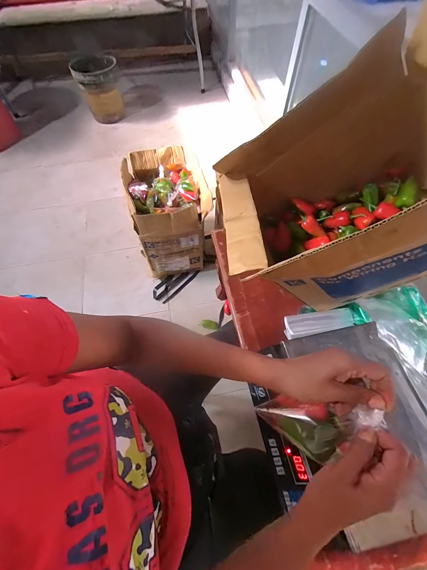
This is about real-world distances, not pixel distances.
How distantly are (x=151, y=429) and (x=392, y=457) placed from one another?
0.29 metres

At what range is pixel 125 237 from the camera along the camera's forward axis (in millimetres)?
1386

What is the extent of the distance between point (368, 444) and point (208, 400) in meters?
0.79

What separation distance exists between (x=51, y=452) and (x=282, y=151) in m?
0.58

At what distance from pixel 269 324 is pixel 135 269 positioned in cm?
82.2

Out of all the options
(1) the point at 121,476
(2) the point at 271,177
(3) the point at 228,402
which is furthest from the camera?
(3) the point at 228,402

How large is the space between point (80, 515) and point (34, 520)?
0.03 metres

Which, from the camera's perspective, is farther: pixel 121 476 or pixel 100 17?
pixel 100 17

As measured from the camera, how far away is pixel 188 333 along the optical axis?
35.8cm

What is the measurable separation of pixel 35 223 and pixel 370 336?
1915mm

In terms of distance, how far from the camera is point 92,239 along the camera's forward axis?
143.8 centimetres

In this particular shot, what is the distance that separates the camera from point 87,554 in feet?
0.59

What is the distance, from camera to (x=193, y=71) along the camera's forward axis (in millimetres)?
2214

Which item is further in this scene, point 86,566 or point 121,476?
point 121,476

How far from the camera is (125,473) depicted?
22.6 centimetres

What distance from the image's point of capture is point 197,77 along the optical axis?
2.23m

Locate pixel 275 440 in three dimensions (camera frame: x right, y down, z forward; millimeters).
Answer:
(129, 325, 502)

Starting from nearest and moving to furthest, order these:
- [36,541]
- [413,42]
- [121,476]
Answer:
[36,541], [121,476], [413,42]

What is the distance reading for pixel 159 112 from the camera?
1910 millimetres

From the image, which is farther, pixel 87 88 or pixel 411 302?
pixel 87 88

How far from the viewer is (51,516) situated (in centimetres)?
17.8

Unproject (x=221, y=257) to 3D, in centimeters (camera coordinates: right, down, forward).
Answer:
(2.7, -8.9, 77.5)

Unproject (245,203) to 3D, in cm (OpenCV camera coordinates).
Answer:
(6.8, -17.0, 50.2)
